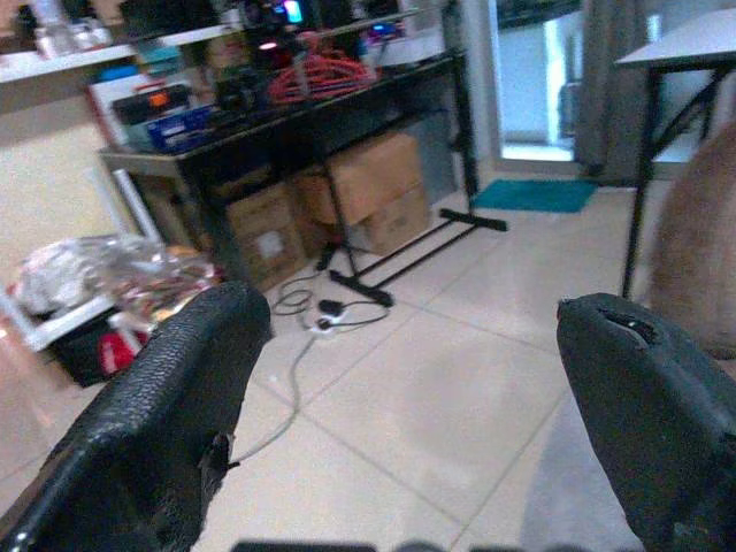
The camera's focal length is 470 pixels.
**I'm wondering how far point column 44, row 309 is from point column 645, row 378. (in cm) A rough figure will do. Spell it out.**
one hundred eighty-one centimetres

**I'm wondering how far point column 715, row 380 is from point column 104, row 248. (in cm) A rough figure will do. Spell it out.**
one hundred sixty-one centimetres

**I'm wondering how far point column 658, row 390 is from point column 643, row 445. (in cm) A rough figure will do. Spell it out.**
one centimetre

